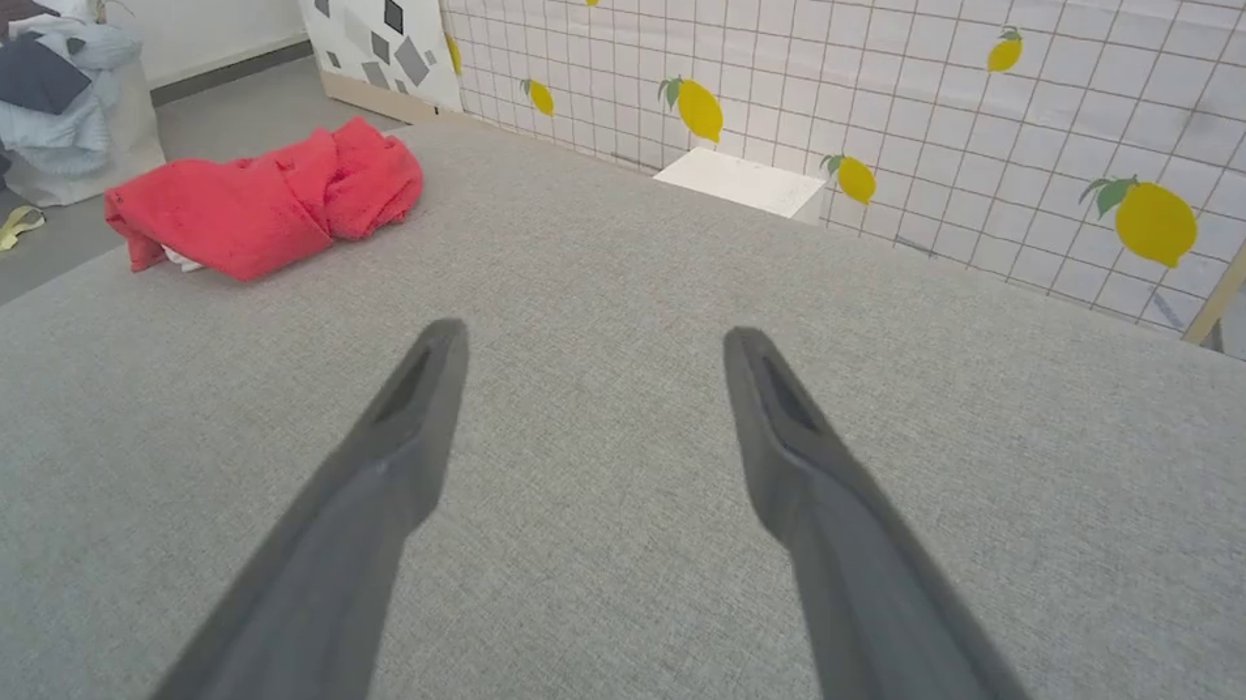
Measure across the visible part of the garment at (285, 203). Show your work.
Real span ≈ 20.4 cm
Opposite edges: (127, 241), (420, 171)
Span in the image = √((420 - 127)² + (241 - 171)²) = 301 px
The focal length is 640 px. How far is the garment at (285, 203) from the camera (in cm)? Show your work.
Distance from the camera = focal length · real span / span in the image = 640 · 20.4 / 301 = 43.4 cm
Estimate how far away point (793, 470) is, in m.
0.08
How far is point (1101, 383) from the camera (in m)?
0.31
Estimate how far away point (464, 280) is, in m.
0.40
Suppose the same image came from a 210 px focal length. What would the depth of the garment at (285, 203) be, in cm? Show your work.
Distance from the camera = focal length · real span / span in the image = 210 · 20.4 / 301 = 14.2 cm
